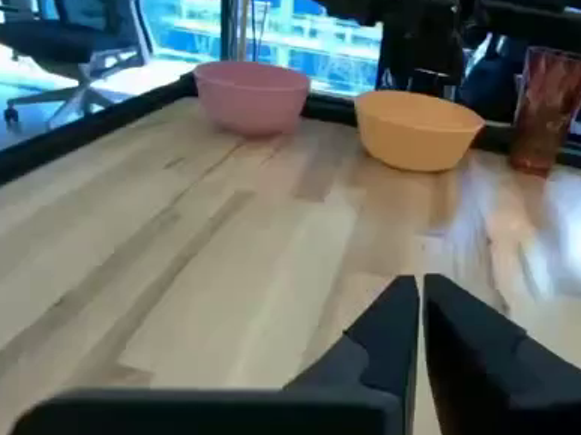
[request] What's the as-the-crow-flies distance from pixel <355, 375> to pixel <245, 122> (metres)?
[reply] The distance from pixel <355, 375> to pixel <245, 122> is 0.578 meters.
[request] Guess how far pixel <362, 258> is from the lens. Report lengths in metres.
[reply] In camera coordinates, pixel <362, 258> has a depth of 0.410 meters.
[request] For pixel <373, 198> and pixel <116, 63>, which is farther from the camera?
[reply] Comparing how far pixel <373, 198> and pixel <116, 63> are from the camera, the farther is pixel <116, 63>.
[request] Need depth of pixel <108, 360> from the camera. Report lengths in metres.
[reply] Looking through the camera, pixel <108, 360> is about 0.298 meters away.
